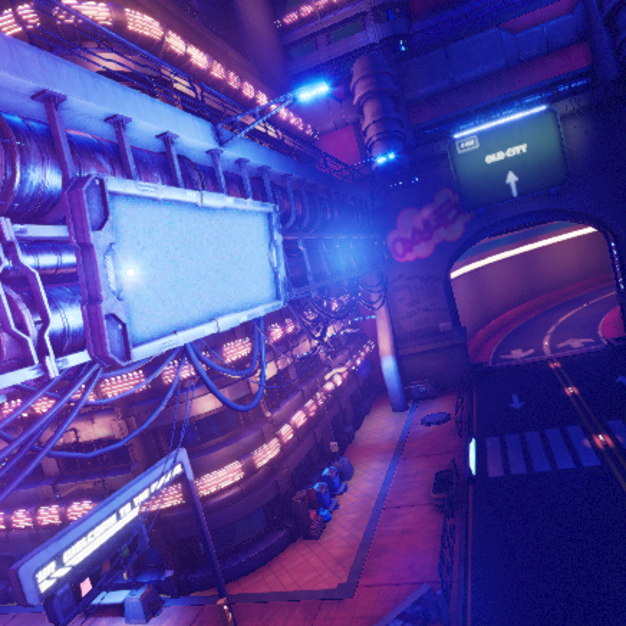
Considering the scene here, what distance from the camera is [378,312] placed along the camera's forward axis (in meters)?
35.3

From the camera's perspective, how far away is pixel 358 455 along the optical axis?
92.2ft

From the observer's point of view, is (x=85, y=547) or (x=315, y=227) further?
(x=315, y=227)

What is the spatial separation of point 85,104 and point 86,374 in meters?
4.77

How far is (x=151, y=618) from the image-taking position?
18.6 m

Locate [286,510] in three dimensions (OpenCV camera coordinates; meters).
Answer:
(-1.12, 9.04, 21.33)

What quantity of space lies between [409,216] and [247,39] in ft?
61.4

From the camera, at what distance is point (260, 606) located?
679 inches

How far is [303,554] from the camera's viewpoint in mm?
19622

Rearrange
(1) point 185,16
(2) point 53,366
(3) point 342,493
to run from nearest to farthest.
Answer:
1. (2) point 53,366
2. (3) point 342,493
3. (1) point 185,16

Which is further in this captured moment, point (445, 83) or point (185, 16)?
point (445, 83)

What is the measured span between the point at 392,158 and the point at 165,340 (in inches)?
1014

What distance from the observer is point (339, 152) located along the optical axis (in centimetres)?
3818

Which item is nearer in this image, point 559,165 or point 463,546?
point 463,546

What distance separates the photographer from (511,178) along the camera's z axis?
31.6 m

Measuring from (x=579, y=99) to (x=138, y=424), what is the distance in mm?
33021

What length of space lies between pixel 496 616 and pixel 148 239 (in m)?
14.5

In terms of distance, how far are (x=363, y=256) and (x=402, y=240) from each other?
28.2 ft

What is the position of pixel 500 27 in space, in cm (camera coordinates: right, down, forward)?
(1385, -2095, 3248)

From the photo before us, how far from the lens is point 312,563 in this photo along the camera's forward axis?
18.8 m

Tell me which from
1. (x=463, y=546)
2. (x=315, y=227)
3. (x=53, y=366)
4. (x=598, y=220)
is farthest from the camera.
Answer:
(x=598, y=220)

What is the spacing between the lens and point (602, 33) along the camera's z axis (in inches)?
1108

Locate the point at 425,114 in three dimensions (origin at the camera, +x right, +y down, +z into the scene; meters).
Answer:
(9.00, -15.68, 35.40)
